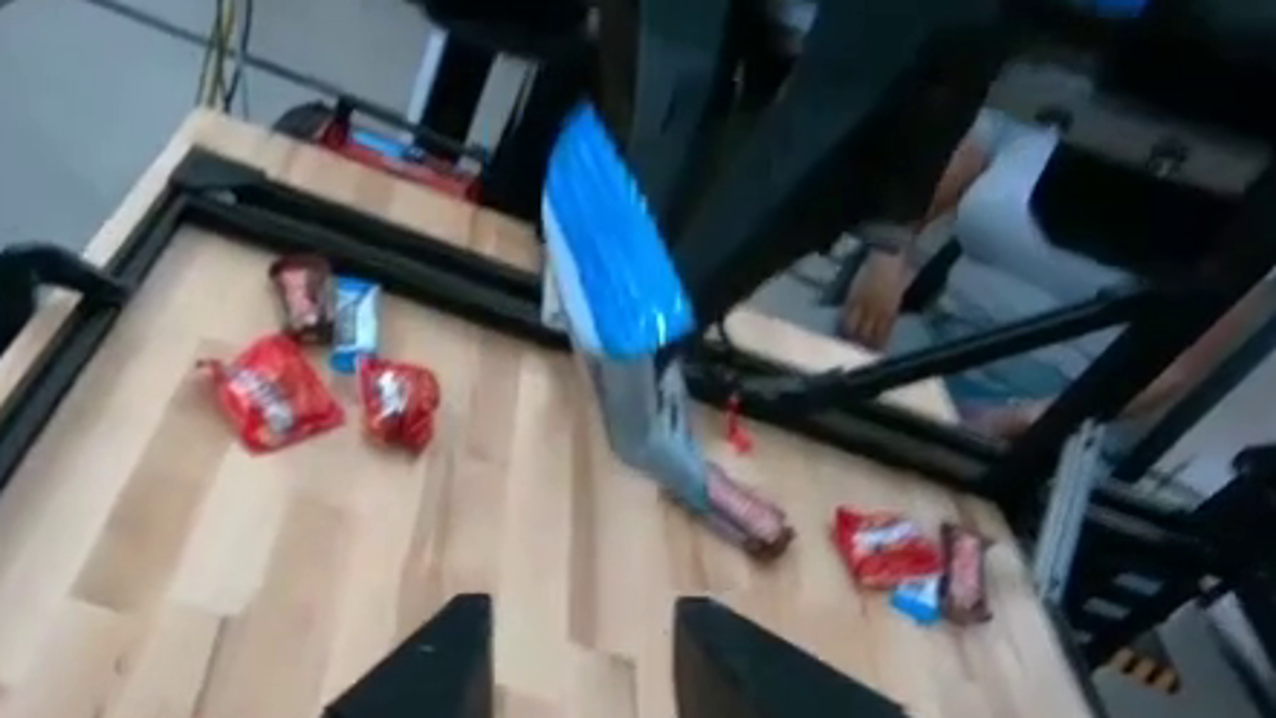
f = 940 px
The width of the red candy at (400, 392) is 4.8 cm.
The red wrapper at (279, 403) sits 58.5 cm from the camera.
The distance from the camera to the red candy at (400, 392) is 61.7 cm.
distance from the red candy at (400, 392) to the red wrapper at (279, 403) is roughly 8.0 cm
